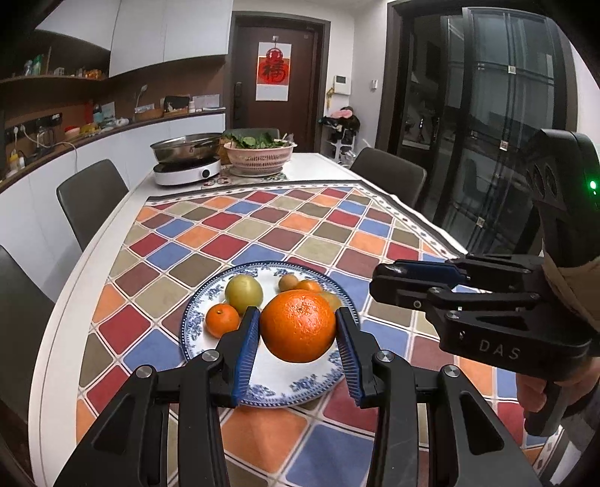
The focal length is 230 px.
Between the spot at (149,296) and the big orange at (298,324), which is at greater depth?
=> the spot at (149,296)
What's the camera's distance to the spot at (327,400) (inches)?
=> Maybe 7.8 in.
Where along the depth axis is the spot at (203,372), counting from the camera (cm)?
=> The spot at (203,372) sits about 6.8 cm away.
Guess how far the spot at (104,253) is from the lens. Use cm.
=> Maybe 35.9 cm.
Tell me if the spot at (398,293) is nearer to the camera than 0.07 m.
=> Nope.
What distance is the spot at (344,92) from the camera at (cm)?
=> It's roughly 188.2 cm from the lens.
